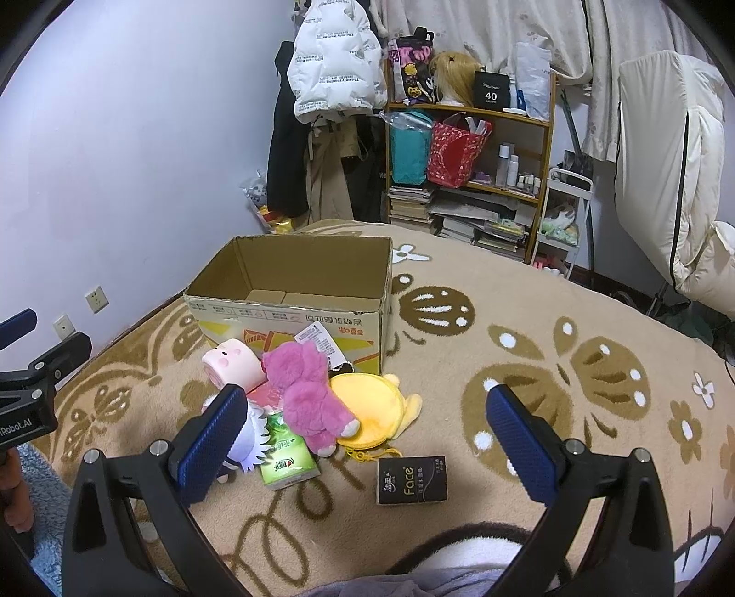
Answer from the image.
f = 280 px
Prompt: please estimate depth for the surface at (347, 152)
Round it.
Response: 45 in.

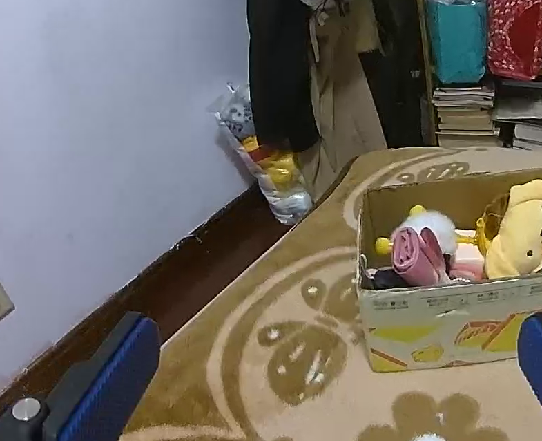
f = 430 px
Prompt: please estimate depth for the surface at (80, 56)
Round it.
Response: 38 in.

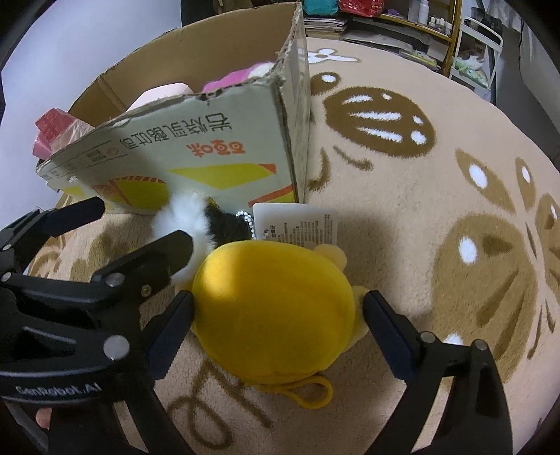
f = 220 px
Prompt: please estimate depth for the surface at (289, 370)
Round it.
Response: 3 in.

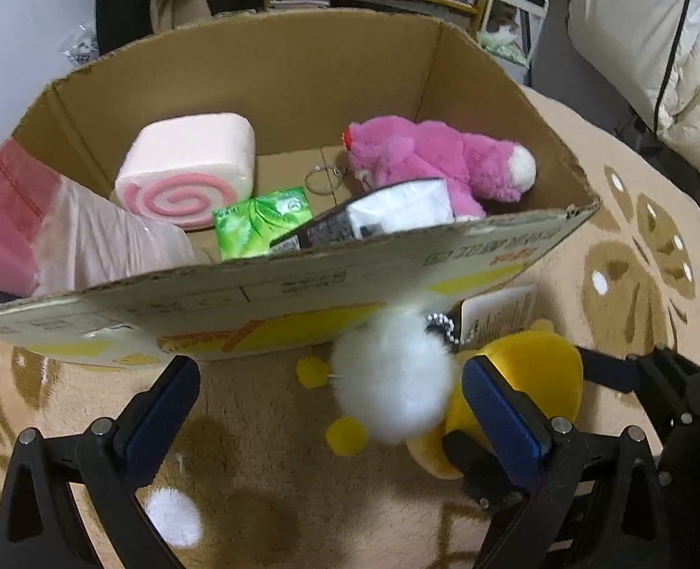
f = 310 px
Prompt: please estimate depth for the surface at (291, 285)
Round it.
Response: 3 in.

